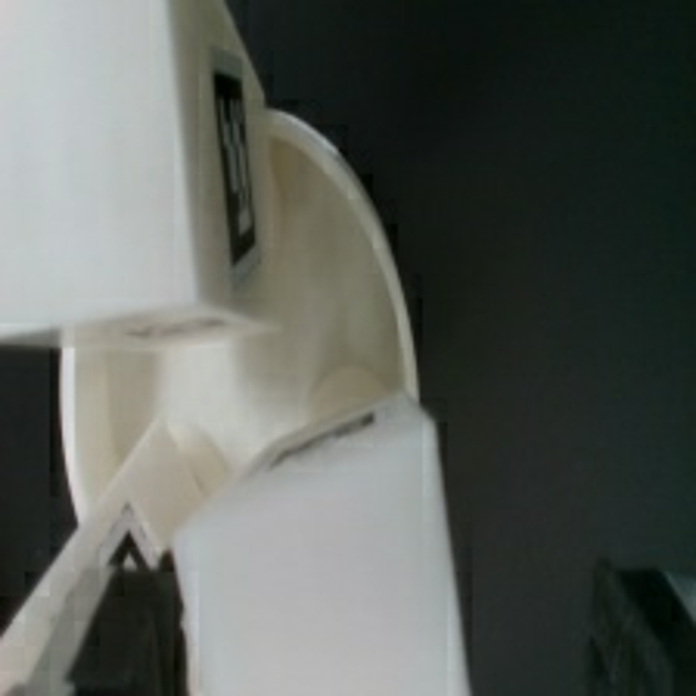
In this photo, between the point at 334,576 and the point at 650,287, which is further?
the point at 650,287

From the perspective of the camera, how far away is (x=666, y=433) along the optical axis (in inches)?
6.62

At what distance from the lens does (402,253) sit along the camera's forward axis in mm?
162

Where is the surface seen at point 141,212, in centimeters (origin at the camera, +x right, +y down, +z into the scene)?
(-3.0, -1.0, 6.9)

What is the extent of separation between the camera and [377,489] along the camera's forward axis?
63 mm

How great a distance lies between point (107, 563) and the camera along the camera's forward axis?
0.111 metres

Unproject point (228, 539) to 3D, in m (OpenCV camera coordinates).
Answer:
(-0.016, 0.014, 0.064)

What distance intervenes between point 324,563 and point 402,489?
12 millimetres

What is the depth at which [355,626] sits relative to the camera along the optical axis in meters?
0.065

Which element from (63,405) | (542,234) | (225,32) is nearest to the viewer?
(225,32)

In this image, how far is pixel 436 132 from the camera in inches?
6.16

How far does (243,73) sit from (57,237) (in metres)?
0.048

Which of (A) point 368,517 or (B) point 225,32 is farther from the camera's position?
(B) point 225,32

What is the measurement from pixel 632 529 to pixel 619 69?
8.8cm

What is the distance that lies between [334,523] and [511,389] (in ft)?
0.387

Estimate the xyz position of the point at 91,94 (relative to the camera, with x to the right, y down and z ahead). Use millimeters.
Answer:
(-36, -19, 67)

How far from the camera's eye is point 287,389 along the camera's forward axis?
15.9 centimetres

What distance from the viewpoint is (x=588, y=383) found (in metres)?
0.166

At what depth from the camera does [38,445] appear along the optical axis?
0.569ft

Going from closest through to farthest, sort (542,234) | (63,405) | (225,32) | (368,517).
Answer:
(368,517), (225,32), (63,405), (542,234)

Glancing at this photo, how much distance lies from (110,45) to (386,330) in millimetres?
97

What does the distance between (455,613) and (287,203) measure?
0.097 meters

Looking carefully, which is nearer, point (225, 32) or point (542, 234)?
point (225, 32)
